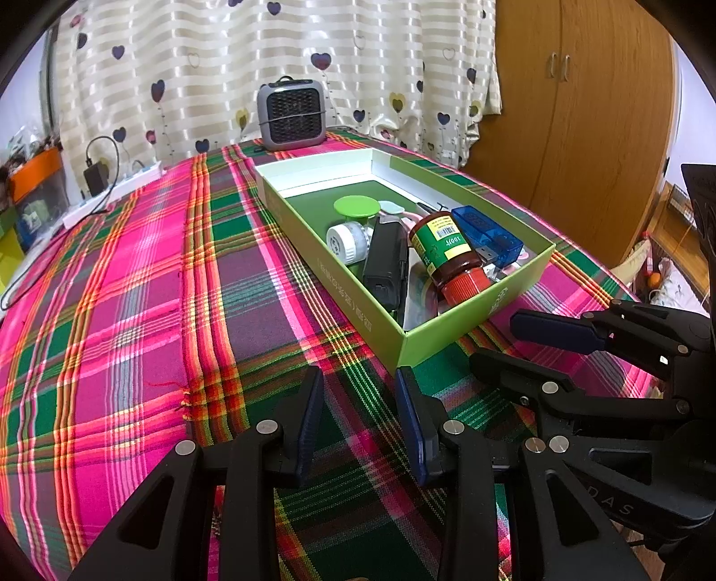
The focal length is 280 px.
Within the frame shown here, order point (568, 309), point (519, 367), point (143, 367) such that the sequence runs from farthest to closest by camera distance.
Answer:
point (568, 309) > point (143, 367) > point (519, 367)

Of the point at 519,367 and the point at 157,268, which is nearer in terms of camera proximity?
the point at 519,367

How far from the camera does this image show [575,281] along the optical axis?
7.18 inches

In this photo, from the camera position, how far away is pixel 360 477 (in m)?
0.096

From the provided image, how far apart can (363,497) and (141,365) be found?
14.4 cm

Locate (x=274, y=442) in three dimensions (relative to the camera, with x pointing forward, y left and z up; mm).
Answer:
(73, 25, -41)

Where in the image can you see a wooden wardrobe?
(582, 112)

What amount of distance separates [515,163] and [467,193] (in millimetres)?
852

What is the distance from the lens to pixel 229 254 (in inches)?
7.91

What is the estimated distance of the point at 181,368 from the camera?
129mm

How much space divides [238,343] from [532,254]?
210 millimetres

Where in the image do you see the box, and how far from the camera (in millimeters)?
[475,313], 133 millimeters

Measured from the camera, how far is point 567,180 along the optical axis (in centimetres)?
62.3

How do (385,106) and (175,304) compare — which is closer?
(175,304)

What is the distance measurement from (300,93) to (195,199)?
26.1cm

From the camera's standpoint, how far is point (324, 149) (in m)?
0.421

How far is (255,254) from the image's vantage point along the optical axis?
20.1 centimetres

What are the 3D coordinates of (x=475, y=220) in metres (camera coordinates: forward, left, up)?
(0.169, -0.080, 0.057)

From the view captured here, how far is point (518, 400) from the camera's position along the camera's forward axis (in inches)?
3.86
